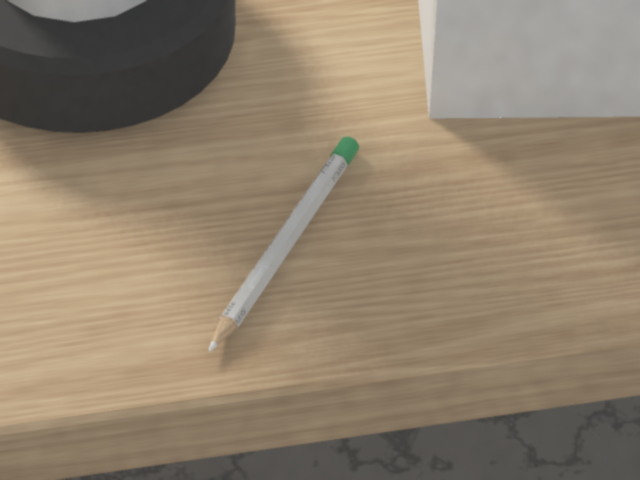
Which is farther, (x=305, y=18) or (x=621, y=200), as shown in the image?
(x=305, y=18)

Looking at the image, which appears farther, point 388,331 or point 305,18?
point 305,18

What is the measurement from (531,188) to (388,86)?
6.9 cm

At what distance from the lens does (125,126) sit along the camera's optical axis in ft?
2.75

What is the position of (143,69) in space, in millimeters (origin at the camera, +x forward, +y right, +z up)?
(823, -60, 58)

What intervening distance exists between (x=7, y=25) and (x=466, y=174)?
165 mm

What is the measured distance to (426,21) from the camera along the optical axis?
856mm

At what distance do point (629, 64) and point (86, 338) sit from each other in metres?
0.21

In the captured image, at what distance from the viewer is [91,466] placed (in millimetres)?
772

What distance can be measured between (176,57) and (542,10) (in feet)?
0.41

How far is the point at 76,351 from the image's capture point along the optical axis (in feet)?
2.54

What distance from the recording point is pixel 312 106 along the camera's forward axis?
2.800 ft

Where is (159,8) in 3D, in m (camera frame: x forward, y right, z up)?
(0.835, -0.055, 0.080)

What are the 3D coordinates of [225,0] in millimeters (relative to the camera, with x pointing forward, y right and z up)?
(844, -33, 83)

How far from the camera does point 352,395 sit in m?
0.77

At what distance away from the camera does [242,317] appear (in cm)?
77.9

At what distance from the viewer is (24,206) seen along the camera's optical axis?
2.682 ft

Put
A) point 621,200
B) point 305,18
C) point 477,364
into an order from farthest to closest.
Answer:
point 305,18, point 621,200, point 477,364

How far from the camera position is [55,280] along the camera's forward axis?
794mm

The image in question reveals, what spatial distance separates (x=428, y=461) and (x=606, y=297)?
94.7 centimetres

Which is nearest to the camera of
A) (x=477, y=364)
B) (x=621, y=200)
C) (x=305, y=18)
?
(x=477, y=364)
